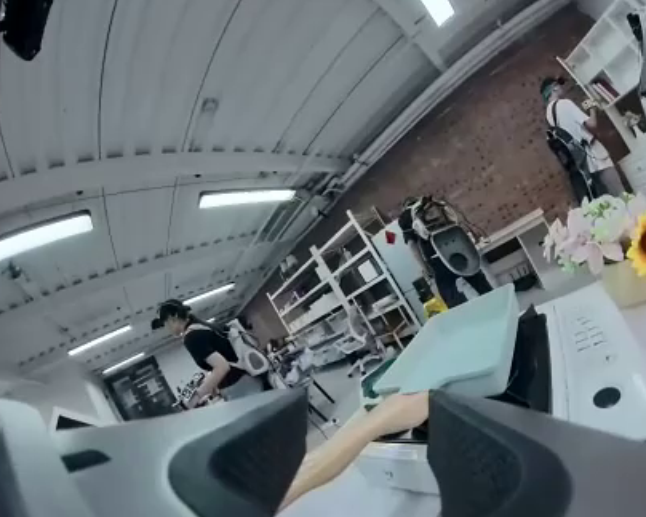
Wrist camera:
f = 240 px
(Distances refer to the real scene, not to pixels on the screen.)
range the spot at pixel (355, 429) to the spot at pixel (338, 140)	11.8 feet
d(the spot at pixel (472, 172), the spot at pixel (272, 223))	10.6 feet
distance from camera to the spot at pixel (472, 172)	8.5 feet
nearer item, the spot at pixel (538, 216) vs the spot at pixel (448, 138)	The spot at pixel (538, 216)
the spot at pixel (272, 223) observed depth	14.0 feet
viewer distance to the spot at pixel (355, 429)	0.6 feet
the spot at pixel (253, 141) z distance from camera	8.4 feet
